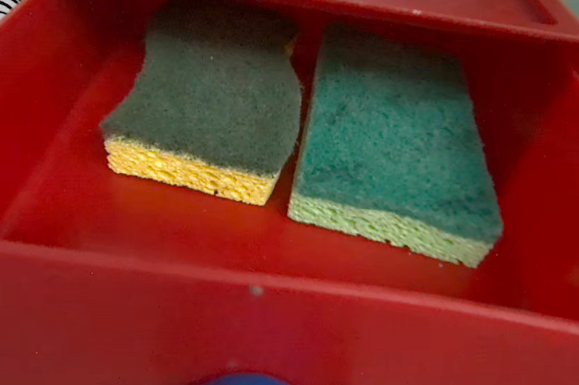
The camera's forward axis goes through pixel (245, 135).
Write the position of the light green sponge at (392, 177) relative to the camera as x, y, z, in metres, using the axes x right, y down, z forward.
[0.053, 0.011, 0.169]
